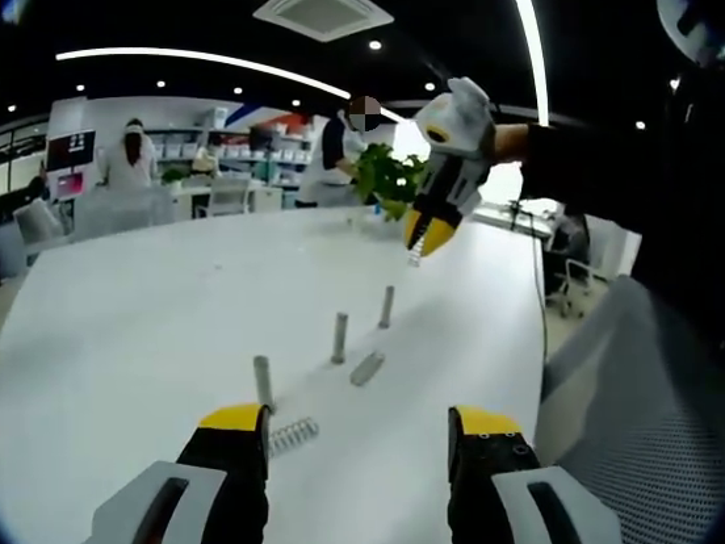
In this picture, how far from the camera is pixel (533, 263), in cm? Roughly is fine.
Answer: I'd say 91 centimeters.
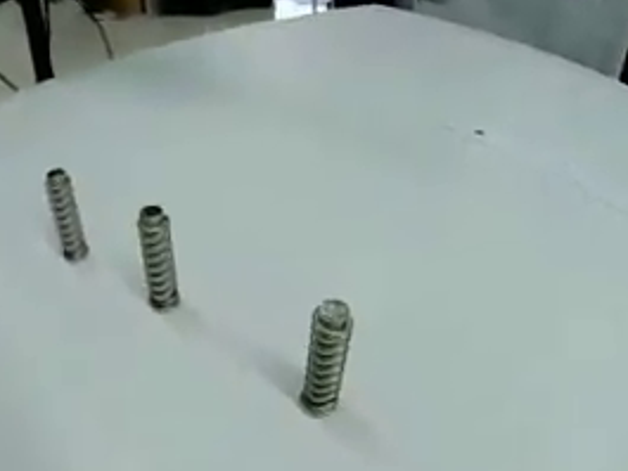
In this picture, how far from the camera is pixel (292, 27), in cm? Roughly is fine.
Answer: I'd say 86 centimeters.
